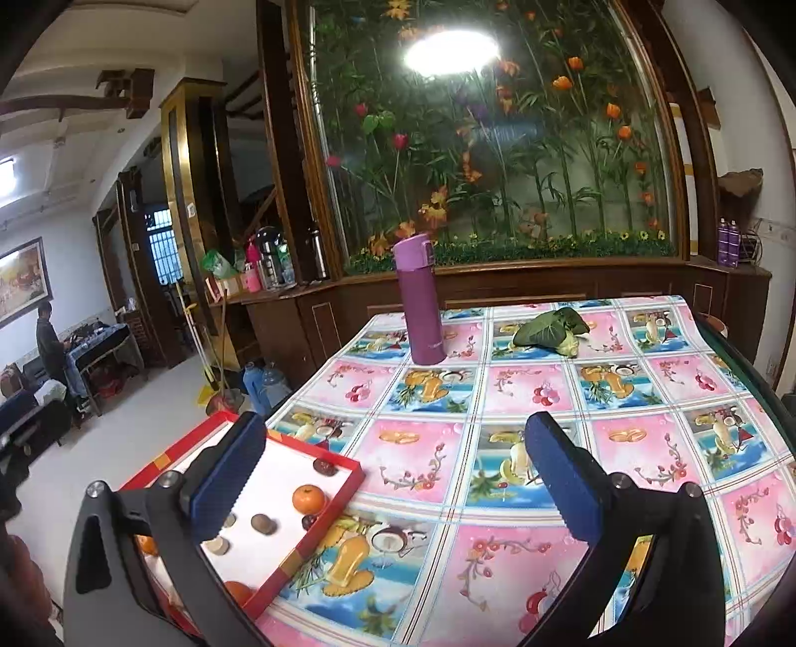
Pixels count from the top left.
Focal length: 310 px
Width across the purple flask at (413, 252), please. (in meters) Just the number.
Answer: 0.056
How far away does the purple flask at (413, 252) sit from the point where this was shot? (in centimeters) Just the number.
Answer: 46.2
